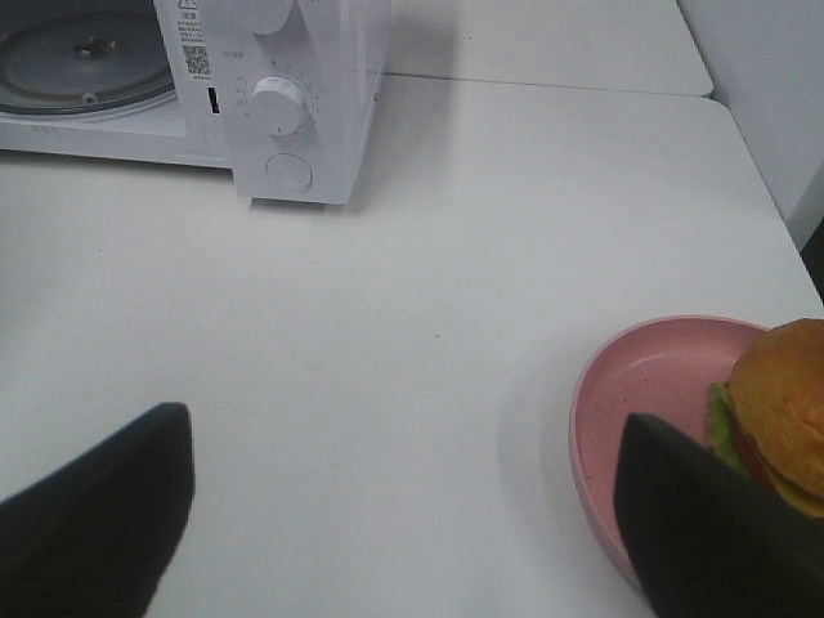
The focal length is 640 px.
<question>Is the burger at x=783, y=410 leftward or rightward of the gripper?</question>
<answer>Right</answer>
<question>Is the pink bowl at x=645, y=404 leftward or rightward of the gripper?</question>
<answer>Right</answer>
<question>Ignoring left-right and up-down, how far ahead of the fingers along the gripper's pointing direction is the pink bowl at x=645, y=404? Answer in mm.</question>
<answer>About 241 mm</answer>
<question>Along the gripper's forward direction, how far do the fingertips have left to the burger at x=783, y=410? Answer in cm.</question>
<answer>About 16.1 cm</answer>
